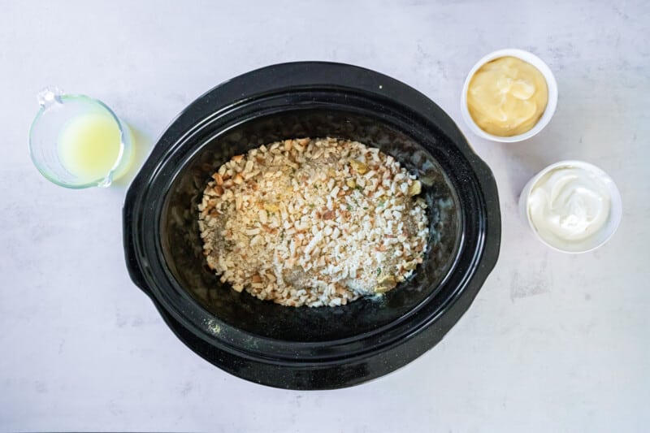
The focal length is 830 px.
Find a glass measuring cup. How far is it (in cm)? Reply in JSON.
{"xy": [79, 140], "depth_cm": 77.5}
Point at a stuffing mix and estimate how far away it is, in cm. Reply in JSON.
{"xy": [314, 222], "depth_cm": 75.8}
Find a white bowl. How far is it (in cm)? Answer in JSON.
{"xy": [591, 240], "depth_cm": 76.8}
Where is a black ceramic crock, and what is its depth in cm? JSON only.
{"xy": [312, 328], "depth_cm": 74.6}
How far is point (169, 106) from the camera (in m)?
0.800
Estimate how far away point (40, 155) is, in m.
0.783
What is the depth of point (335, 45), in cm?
79.9
